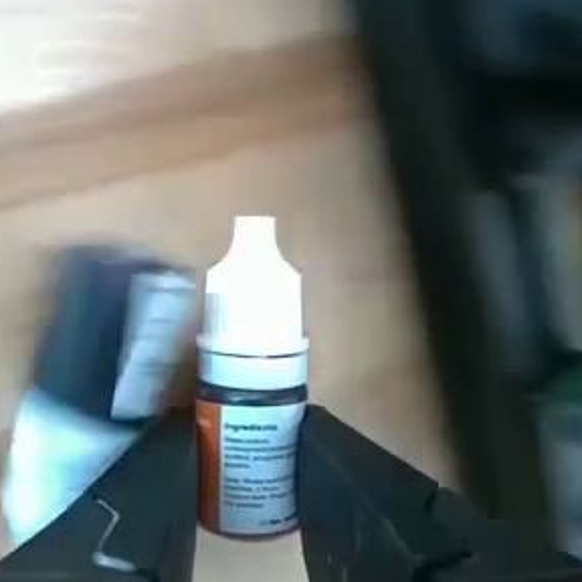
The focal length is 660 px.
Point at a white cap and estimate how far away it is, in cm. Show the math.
Pixel: (251, 281)
Edges: (253, 217), (253, 354)
Size in pixels = 354 - 217 = 137 px
True size ≈ 2.1 cm
Depth = focal length * true size / size in pixels = 660 * 2.1 / 137 = 10.1 cm
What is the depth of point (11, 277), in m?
0.10
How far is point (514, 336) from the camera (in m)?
0.12
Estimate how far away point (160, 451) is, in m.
0.09
